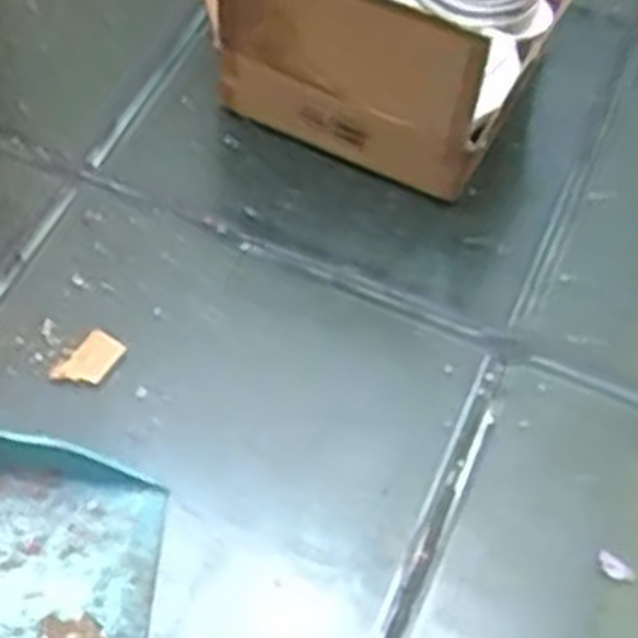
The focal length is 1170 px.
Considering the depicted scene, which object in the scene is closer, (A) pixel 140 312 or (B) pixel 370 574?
(B) pixel 370 574

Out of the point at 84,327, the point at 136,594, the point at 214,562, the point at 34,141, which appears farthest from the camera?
the point at 34,141

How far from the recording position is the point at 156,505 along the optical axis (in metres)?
1.089

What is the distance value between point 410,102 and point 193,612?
72.8 centimetres

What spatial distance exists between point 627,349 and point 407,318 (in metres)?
0.299

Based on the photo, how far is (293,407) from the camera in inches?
59.33

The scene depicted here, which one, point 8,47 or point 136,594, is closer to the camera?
point 136,594

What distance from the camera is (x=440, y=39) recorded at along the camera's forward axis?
4.897 ft

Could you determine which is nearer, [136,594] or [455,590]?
[136,594]

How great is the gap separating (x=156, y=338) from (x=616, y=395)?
0.609 meters

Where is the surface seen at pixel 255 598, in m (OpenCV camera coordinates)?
(-0.075, 0.323, 1.371)

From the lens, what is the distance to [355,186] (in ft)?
5.718

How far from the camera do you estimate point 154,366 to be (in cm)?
150.8

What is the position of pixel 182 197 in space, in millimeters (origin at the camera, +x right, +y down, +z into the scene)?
(-200, -178, 1697)

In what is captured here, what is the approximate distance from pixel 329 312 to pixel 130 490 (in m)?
0.591

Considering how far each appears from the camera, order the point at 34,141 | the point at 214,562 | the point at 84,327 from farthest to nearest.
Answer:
the point at 34,141, the point at 84,327, the point at 214,562

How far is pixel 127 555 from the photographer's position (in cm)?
106.1

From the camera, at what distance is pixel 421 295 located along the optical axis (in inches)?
64.00

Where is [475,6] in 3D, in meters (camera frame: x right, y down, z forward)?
(0.228, -0.458, 1.718)

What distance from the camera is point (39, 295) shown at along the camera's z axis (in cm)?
156.2

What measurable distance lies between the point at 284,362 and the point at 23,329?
34.9 centimetres

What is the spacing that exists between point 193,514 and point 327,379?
256mm

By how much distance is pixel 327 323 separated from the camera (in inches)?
63.03
